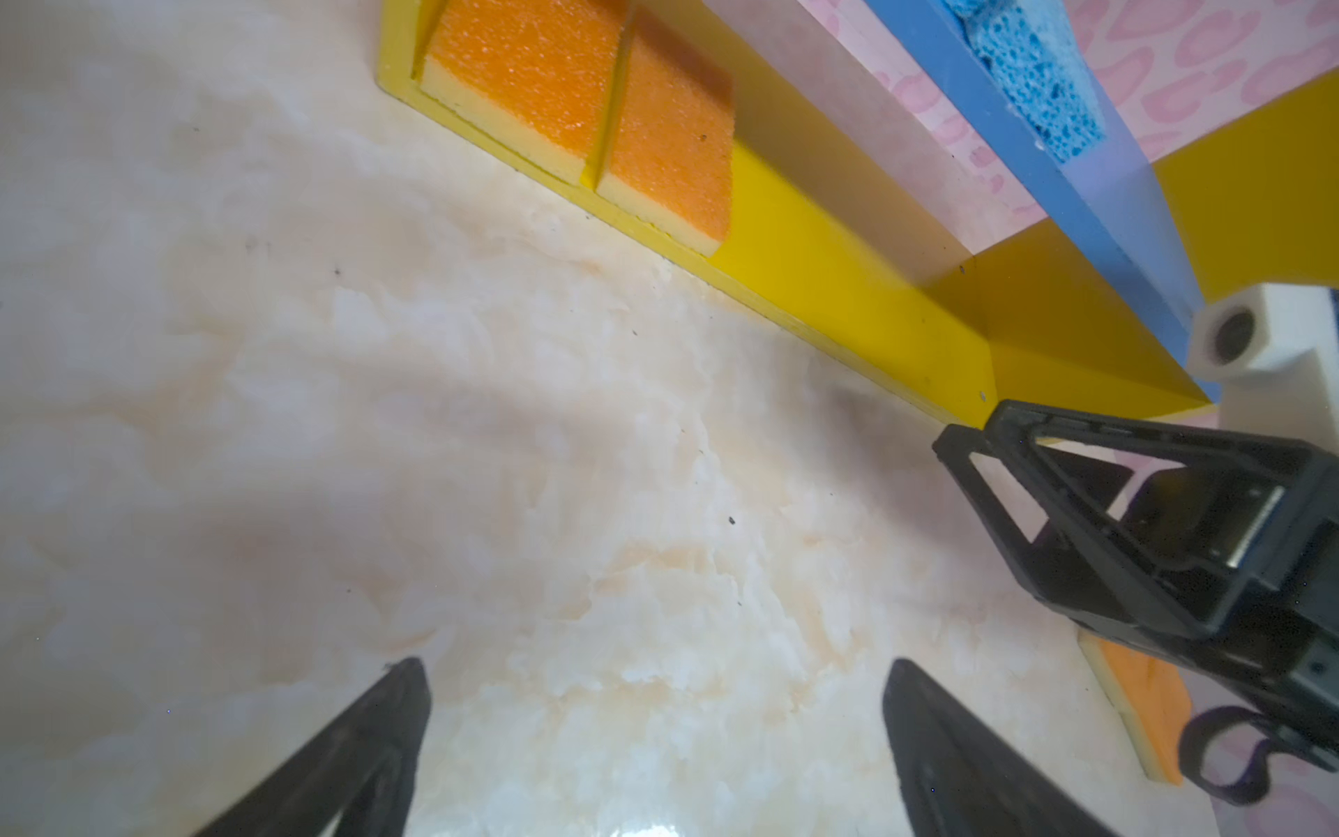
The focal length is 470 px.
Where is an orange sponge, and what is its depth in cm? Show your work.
Pixel: (518, 62)
Edge pixels: (426, 55), (609, 93)
Apparent size = √((609 - 426)² + (93 - 55)²) = 187 px
Real size ≈ 7.7 cm
Distance = focal length · real size / apparent size = 470 · 7.7 / 187 = 19.4 cm
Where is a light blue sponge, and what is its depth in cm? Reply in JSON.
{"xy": [1020, 36], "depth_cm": 15.2}
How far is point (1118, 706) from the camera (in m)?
0.414
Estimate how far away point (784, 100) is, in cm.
35.1
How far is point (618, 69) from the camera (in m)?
0.234
